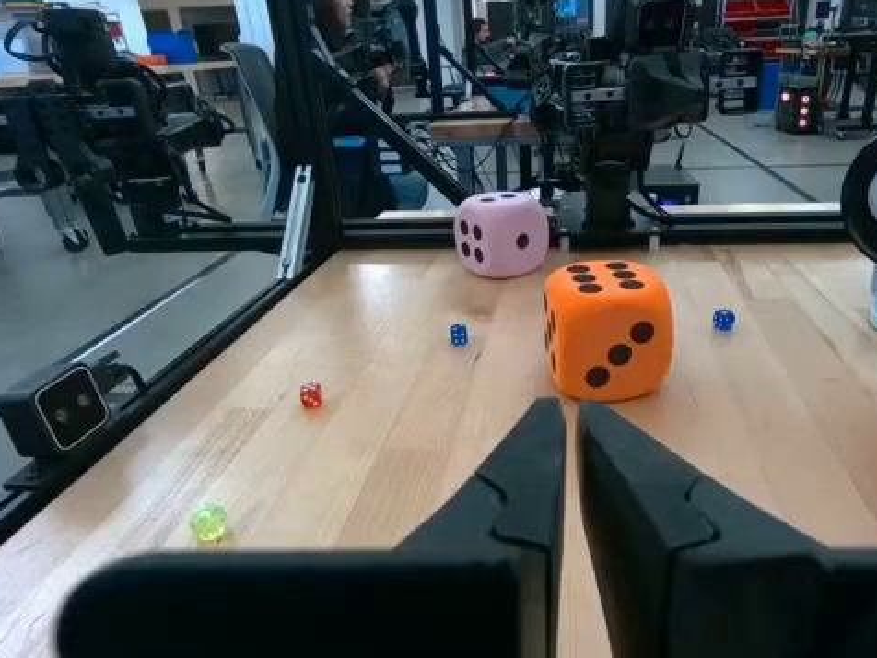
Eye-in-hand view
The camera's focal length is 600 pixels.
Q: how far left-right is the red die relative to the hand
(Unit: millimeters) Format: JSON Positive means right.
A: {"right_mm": -163}
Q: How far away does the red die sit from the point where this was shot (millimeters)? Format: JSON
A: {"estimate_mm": 436}
